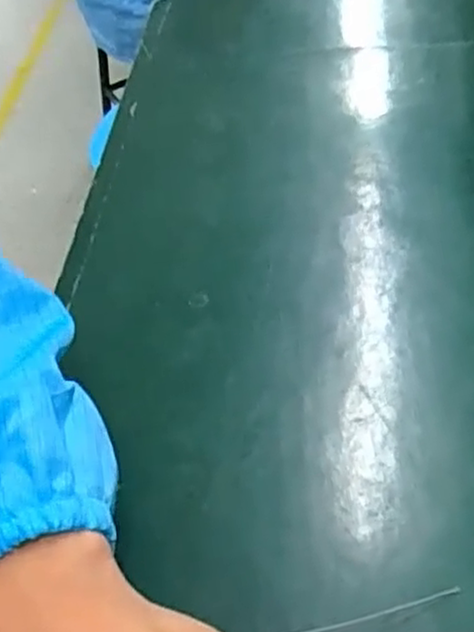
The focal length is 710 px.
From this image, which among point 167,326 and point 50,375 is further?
point 167,326

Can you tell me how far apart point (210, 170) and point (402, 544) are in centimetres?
32.5

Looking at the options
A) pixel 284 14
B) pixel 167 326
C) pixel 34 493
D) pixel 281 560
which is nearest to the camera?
pixel 34 493

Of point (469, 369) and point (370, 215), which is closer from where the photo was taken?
point (469, 369)

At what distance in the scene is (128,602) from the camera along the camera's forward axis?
0.260 meters

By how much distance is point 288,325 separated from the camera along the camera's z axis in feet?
1.428

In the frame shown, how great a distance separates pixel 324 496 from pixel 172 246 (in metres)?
0.214

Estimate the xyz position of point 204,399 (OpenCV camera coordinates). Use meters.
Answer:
(-0.018, 0.047, 0.406)

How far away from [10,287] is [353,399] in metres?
0.189

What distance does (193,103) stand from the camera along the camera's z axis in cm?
61.8

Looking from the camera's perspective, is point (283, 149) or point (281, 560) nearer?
point (281, 560)

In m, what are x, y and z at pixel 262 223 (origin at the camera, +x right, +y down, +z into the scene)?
(0.019, -0.066, 0.503)

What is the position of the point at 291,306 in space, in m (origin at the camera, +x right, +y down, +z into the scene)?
(0.035, -0.006, 0.447)

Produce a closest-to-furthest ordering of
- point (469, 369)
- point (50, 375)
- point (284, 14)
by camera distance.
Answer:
point (50, 375), point (469, 369), point (284, 14)

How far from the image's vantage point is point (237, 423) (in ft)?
1.299

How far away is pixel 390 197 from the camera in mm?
491

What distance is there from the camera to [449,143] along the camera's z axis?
532 millimetres

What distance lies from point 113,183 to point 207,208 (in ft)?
0.263

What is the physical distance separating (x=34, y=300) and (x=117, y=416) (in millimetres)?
82

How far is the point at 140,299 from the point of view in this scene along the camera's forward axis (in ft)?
1.513

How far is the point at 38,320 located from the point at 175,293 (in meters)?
0.126

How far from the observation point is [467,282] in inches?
17.59

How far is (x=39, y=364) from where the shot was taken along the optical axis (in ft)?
0.965
